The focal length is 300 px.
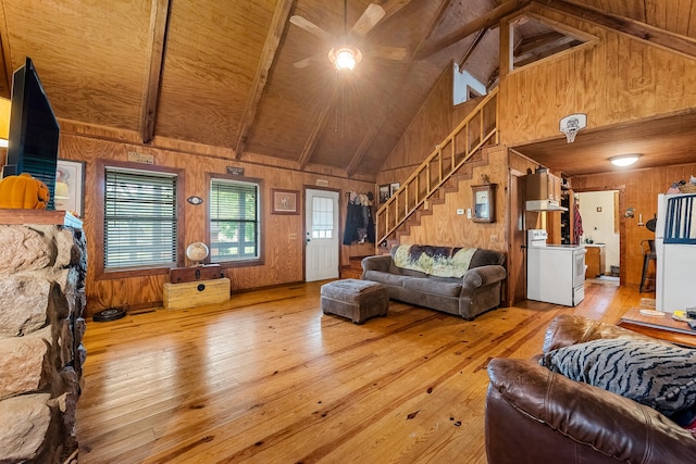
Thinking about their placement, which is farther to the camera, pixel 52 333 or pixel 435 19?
pixel 435 19

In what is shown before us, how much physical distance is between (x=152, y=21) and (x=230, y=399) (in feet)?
13.1

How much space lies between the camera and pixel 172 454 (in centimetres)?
154

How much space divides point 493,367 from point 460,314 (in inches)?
115

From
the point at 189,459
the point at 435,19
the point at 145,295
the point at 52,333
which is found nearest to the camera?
the point at 52,333

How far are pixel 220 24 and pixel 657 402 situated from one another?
4.87m

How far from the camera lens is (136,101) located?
4.07 meters

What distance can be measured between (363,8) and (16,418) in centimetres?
539

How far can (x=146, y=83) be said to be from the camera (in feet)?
12.7

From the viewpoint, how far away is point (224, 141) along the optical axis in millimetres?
5098

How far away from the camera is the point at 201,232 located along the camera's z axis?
493 cm

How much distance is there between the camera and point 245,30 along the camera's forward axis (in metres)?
3.89

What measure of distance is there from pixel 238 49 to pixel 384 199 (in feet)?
15.3

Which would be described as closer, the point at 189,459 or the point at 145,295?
the point at 189,459

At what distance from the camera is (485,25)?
4.88 meters

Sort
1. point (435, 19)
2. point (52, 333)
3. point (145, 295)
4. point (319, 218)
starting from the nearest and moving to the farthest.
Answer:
1. point (52, 333)
2. point (145, 295)
3. point (435, 19)
4. point (319, 218)

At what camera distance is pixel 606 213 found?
7.69 meters

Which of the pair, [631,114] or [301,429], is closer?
[301,429]

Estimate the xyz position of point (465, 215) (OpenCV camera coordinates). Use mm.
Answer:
(1872, -259, 4766)

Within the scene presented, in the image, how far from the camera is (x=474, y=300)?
3750 mm

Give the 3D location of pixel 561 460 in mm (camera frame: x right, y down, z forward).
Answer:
(605, 646, 850)

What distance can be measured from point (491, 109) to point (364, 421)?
560 cm

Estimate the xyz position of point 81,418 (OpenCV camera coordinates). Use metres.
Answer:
(-1.60, 1.12, 1.80)
